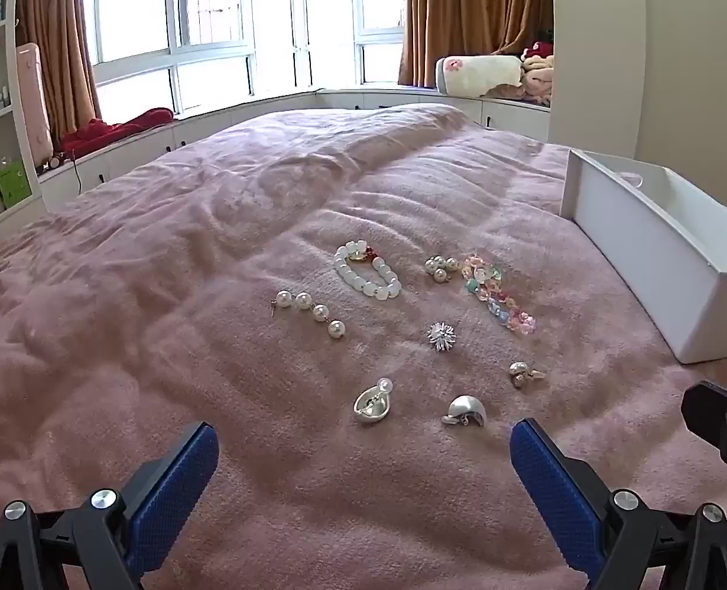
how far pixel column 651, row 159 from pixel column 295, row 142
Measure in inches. 53.7 in.
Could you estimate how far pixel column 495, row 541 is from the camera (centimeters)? 14.6 cm.
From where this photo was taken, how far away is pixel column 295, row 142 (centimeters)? 80.8 cm.
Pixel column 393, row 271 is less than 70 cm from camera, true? Yes.
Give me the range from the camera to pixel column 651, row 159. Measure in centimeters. 105.4 cm.
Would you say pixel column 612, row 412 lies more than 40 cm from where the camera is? No.
